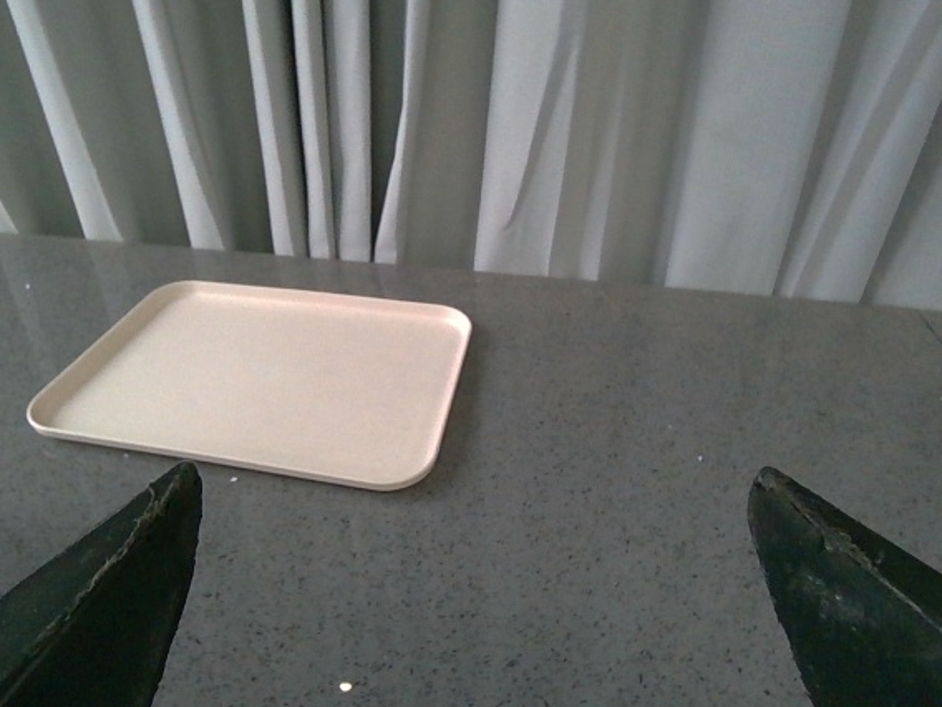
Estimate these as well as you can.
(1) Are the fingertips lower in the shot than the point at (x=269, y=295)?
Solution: yes
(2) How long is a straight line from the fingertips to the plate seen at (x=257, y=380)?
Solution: 45 cm
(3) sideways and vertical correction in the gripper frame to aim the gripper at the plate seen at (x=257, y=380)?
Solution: left 14 cm, down 22 cm
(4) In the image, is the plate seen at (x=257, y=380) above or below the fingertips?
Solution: above
